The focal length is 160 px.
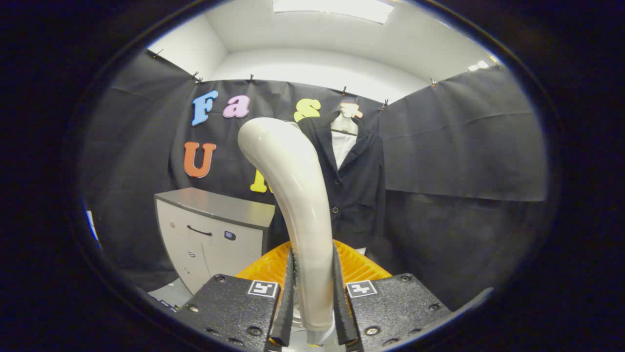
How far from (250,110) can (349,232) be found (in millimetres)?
1036

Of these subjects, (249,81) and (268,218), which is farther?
(249,81)

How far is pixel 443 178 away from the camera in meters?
0.523

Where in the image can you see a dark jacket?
(359, 181)

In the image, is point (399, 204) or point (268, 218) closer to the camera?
point (268, 218)

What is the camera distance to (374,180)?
2.068 feet

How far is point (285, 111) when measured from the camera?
978 millimetres

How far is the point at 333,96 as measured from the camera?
1.041m

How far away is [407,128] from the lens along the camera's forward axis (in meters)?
0.748

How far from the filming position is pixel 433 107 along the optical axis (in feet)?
1.801

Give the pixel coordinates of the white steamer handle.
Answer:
[298,195]

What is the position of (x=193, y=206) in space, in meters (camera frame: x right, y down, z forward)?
(-0.466, 0.120, 0.444)

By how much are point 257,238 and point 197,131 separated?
976mm

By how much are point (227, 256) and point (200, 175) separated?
713 millimetres

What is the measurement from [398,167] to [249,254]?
34.52 inches

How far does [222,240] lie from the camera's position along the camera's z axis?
0.454 m

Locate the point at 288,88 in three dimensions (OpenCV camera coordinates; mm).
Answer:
(-209, -765, 972)

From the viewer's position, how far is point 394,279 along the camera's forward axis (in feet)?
0.199

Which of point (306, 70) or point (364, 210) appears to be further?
point (306, 70)
